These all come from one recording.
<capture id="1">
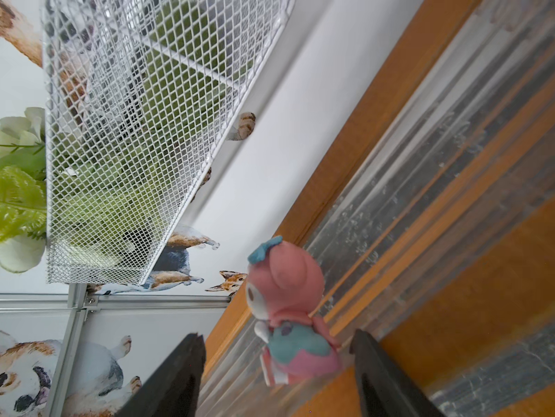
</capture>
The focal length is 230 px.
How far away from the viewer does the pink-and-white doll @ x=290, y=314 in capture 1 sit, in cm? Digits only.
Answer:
9.2
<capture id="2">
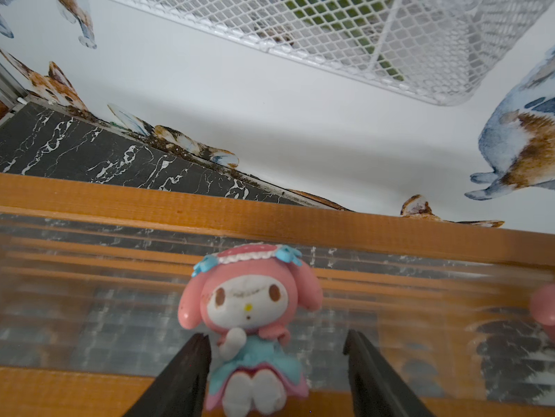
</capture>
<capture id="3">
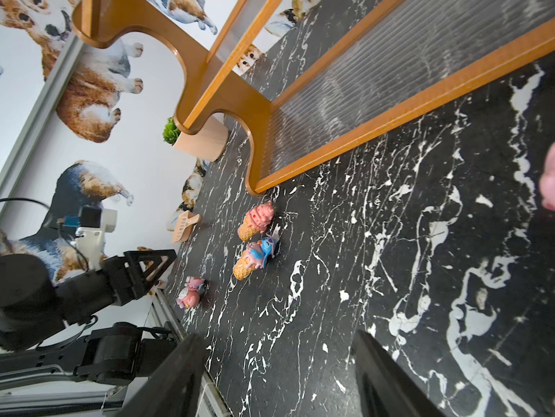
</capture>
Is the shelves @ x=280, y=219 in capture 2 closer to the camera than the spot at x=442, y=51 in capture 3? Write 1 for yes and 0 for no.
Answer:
1
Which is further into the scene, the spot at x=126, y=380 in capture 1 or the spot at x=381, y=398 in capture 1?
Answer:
spot at x=126, y=380 in capture 1
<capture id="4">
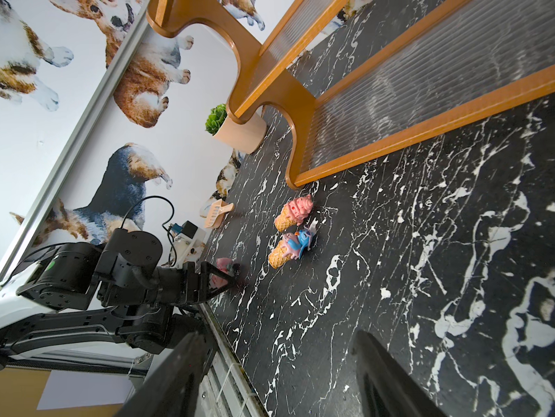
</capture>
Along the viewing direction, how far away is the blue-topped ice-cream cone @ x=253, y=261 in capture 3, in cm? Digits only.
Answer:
32.5
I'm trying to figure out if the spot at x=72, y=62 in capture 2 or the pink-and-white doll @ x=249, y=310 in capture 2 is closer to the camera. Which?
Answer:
pink-and-white doll @ x=249, y=310 in capture 2
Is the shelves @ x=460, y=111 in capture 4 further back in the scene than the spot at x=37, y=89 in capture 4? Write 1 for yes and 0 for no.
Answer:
0
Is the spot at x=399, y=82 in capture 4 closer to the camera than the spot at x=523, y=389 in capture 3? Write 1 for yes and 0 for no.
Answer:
0
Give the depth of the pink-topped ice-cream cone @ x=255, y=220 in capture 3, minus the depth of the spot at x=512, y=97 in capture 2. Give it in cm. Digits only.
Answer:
12.0
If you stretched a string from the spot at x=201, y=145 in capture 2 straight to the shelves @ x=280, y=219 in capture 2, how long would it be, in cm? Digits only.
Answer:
41.2
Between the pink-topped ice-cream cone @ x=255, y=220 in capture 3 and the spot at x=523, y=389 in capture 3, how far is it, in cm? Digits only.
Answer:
29.5
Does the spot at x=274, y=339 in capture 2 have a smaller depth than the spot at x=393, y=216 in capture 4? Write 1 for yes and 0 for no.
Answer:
1
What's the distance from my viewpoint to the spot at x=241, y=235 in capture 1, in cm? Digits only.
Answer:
55.2
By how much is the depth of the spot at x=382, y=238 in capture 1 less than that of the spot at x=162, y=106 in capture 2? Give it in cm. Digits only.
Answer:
32.9
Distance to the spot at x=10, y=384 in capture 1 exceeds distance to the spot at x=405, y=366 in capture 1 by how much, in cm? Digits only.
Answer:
39.0
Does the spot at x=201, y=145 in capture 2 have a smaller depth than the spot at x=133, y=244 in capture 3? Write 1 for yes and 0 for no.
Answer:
1
